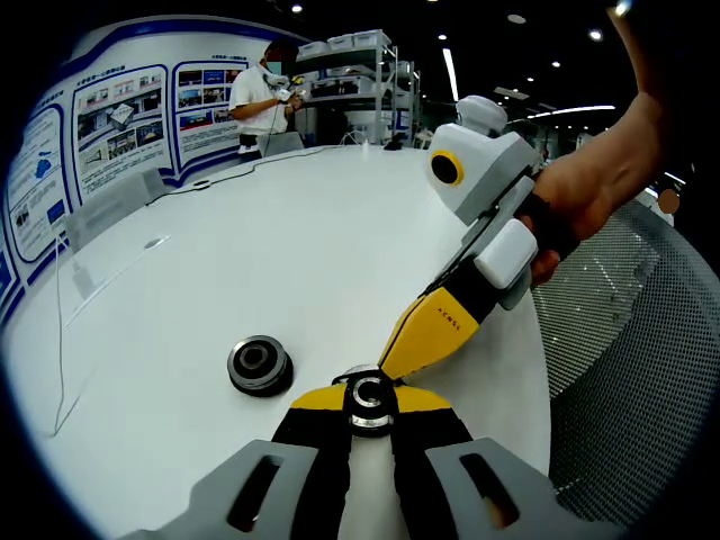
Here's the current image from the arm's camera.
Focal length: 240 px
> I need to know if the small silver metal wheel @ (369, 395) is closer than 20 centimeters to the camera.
Yes
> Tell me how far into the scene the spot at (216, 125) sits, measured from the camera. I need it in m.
1.698
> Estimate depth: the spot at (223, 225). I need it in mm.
361
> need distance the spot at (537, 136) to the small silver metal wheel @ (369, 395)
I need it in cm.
729.9
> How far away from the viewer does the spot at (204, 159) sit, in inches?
68.9
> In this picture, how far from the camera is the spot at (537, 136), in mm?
4331
